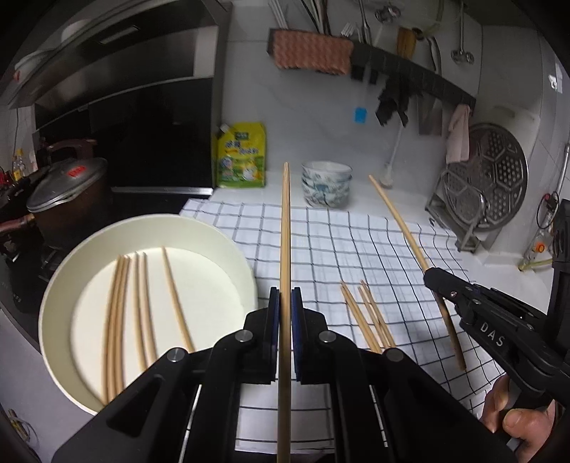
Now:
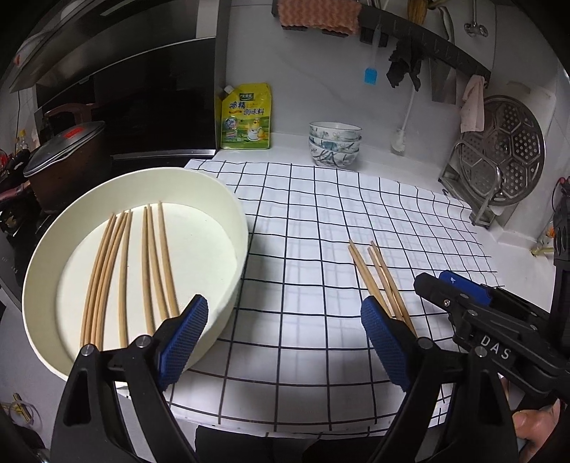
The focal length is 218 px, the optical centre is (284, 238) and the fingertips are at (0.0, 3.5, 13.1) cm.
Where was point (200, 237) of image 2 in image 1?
[206, 283]
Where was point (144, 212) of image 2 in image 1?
[149, 256]
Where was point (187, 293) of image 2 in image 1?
[202, 338]
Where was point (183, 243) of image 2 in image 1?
[191, 288]
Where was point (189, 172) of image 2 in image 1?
[191, 220]
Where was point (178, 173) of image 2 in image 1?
[181, 221]
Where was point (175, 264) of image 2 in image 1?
[186, 309]
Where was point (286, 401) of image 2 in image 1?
[293, 423]
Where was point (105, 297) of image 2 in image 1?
[122, 337]
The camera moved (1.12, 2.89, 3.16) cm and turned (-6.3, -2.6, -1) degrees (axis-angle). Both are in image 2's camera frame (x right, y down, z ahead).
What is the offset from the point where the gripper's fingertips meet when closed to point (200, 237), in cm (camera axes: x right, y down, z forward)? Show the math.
In image 1: (206, 283)
Lens distortion: too large to triangulate
Estimated depth ≈ 25.3 cm
Right of the camera ≈ -10.4 cm
Down from the camera ≈ -0.1 cm
From the fingertips = (right, down, depth) - fingertips = (-10.4, -0.1, 25.3) - (0.0, 3.5, 13.1) = (-10.4, -3.6, 12.2) cm
Would the fingertips close on that exact spot? no
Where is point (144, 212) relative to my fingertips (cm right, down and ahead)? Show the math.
In image 1: (149, 256)
Lens distortion: too large to triangulate
Estimated depth ≈ 26.9 cm
Right of the camera ≈ -20.5 cm
Down from the camera ≈ -3.8 cm
From the fingertips = (right, down, depth) - fingertips = (-20.5, -3.8, 26.9) - (0.0, 3.5, 13.1) = (-20.5, -7.3, 13.8) cm
Would the fingertips close on that exact spot? no
